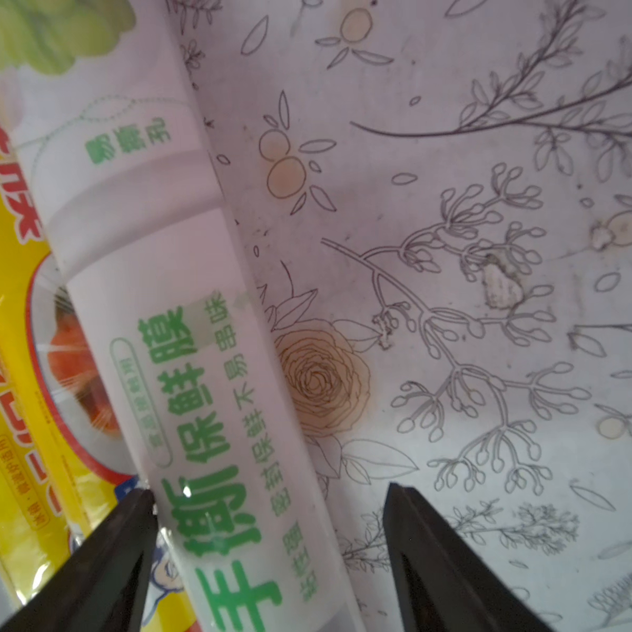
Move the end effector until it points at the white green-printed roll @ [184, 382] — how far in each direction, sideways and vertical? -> Left 1.9 cm and up 3.9 cm.
